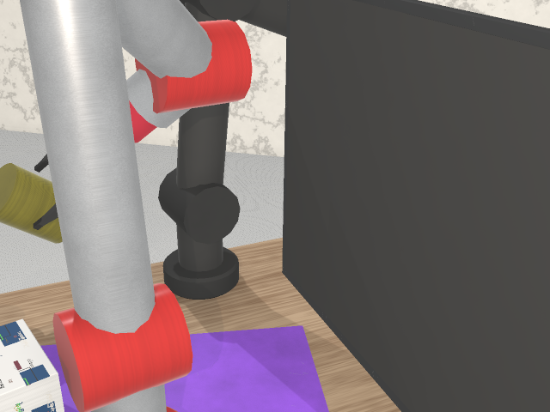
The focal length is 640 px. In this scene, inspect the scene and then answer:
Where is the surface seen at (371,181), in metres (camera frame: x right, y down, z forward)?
(0.080, -0.020, 0.530)

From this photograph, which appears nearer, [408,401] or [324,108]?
[408,401]

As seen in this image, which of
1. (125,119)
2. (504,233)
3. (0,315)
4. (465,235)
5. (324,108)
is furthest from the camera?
(0,315)

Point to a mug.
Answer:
(21, 202)

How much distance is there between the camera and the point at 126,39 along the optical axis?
0.558 metres

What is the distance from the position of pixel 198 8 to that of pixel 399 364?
0.485 m

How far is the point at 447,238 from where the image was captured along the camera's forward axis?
0.448m

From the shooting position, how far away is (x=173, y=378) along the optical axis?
57.2 cm

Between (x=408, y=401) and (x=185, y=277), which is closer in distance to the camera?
(x=408, y=401)

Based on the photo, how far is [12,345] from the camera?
21.74 inches

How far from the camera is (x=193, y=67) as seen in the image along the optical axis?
0.635 meters

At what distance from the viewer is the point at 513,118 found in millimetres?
371

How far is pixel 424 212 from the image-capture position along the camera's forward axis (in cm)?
46.8

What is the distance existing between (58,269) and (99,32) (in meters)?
2.358

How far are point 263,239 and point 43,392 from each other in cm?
239.7

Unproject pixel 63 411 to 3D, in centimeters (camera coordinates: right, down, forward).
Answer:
(-17.8, 17.3, 53.8)

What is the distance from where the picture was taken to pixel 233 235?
2.947m

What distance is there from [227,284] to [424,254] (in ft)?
1.592
